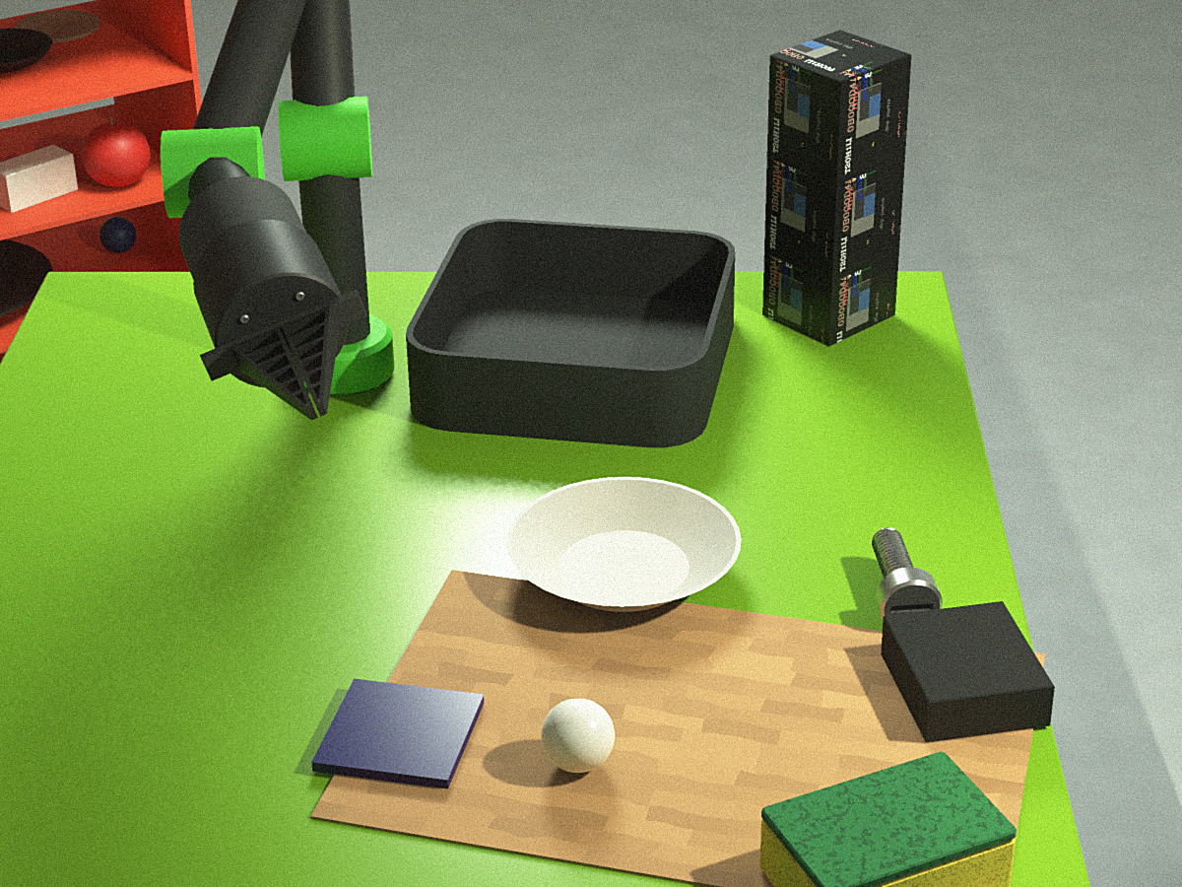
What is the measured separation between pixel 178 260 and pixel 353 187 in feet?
3.67

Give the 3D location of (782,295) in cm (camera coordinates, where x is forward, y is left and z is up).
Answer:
(168.2, -14.4, 11.2)

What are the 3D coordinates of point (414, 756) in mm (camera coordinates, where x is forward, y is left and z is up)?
(1245, 98, -174)

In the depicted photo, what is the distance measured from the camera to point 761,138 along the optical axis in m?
3.58

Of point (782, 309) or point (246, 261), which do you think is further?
point (782, 309)

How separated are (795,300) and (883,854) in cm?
63.6

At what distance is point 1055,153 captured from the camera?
3.52m

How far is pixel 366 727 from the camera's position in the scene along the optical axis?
1268 mm

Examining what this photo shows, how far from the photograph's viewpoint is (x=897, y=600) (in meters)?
1.33

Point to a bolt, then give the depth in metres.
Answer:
(901, 578), 1.335 metres

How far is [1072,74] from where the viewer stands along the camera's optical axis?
379.9 centimetres

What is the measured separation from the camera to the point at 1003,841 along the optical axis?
1.13 meters

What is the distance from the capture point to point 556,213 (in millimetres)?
3353

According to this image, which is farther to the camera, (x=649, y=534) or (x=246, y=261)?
(x=649, y=534)

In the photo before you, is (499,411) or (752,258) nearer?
(499,411)

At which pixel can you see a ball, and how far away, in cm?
(577,735), 121.7 cm

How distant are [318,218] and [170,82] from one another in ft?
3.04

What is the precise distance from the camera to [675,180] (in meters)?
3.45

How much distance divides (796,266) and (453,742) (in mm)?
553
